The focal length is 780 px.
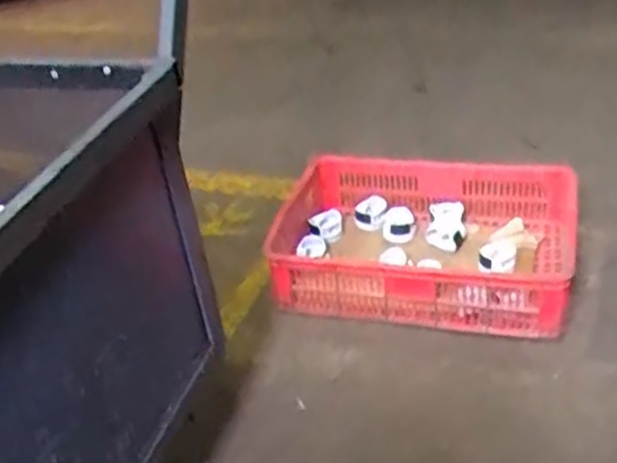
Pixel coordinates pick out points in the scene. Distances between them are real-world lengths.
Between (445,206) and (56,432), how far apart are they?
3.753 ft

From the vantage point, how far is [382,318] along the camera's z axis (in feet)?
5.21

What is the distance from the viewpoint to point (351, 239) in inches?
73.18

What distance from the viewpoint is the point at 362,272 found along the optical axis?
156.3 cm

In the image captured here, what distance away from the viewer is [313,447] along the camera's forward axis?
1384 mm

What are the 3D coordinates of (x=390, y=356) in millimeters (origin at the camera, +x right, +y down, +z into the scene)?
(157, 240, 1499)

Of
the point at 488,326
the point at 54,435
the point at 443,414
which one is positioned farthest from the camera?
the point at 488,326

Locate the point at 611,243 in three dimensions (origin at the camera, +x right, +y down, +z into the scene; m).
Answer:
(0.653, 0.025, 1.663)

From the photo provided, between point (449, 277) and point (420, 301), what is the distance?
0.249 ft

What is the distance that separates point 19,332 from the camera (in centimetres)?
77.7

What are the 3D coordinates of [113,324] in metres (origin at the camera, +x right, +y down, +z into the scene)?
(-0.247, 0.118, 1.000)

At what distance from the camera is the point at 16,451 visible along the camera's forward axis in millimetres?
798

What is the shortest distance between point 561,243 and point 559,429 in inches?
21.33

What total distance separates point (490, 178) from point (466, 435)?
0.69 metres

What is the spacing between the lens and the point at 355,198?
1871mm

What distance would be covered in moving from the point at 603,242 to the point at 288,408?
779 millimetres

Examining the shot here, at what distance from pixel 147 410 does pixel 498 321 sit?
72.5 cm

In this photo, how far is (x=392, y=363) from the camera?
147.8 centimetres

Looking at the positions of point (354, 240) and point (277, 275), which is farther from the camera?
point (354, 240)

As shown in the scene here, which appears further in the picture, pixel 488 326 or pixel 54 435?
pixel 488 326

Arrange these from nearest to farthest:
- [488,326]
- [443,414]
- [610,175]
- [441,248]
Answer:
1. [443,414]
2. [488,326]
3. [441,248]
4. [610,175]

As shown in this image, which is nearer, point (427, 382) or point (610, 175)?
point (427, 382)

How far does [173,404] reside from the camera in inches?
43.96
